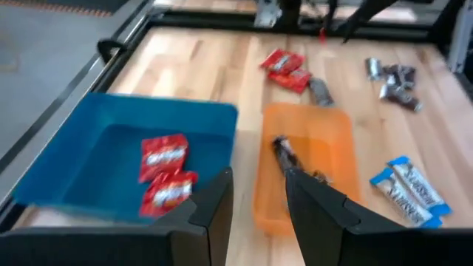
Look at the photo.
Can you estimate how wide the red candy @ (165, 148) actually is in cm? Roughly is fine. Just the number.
7
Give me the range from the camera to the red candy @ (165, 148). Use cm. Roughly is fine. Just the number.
38
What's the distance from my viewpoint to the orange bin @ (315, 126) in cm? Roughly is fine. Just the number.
39
